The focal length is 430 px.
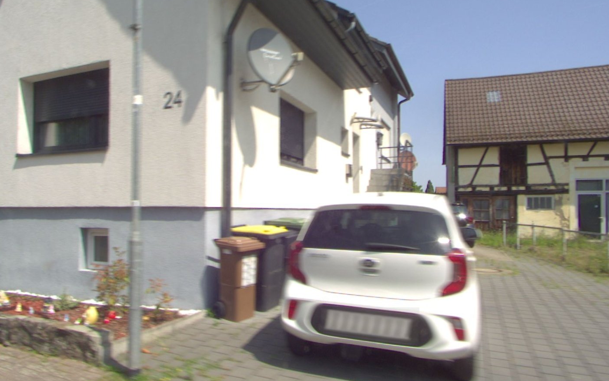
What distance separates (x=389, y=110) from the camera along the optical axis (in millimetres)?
18211

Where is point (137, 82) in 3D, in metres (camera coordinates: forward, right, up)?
(3.40, -1.37, 0.85)

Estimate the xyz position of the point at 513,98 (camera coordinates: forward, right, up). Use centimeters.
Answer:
(2362, 1082, 462)

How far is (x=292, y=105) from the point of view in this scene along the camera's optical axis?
27.5ft

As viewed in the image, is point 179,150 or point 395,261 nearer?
point 395,261

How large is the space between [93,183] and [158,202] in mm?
1211

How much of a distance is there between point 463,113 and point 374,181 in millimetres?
12209

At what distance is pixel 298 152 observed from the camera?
350 inches

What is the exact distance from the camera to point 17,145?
6525 millimetres

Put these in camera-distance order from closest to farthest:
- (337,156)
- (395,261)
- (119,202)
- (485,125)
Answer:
(395,261) < (119,202) < (337,156) < (485,125)

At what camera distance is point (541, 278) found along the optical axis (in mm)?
8453

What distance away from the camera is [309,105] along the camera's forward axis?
8.58m

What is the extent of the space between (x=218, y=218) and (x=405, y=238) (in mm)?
2588

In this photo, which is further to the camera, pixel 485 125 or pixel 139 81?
pixel 485 125

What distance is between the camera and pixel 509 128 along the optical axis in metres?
21.8

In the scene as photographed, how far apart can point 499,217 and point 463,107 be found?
238 inches

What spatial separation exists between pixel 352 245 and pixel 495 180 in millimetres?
20085

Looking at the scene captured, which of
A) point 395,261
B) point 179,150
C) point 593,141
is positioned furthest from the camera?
point 593,141

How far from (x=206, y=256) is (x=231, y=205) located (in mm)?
700

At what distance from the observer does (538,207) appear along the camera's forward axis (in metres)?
21.0

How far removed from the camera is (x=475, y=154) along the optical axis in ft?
71.5

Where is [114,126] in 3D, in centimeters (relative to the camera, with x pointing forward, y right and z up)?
(575, -266, 87)

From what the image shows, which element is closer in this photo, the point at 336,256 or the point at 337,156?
the point at 336,256
